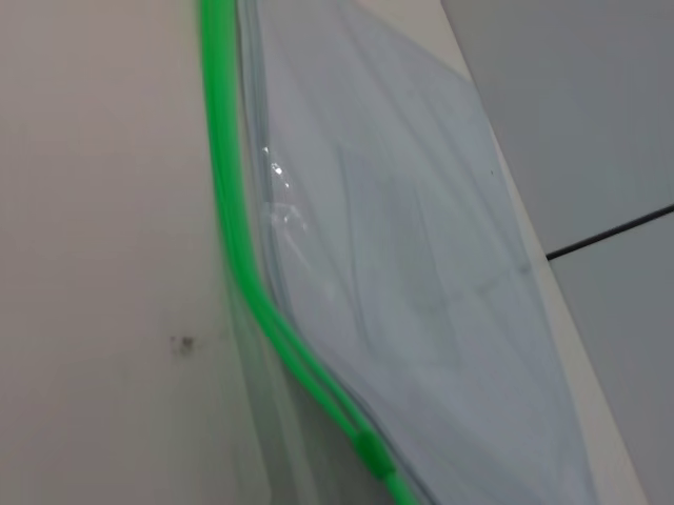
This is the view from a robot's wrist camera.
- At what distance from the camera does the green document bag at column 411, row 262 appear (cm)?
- 28.0 cm
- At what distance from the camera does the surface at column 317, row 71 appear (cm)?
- 27.8 cm
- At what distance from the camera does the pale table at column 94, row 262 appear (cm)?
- 16.7 cm
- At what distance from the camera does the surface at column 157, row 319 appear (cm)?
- 17.4 cm
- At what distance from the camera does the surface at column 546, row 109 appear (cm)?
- 40.5 cm
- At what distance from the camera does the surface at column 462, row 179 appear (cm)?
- 35.2 cm
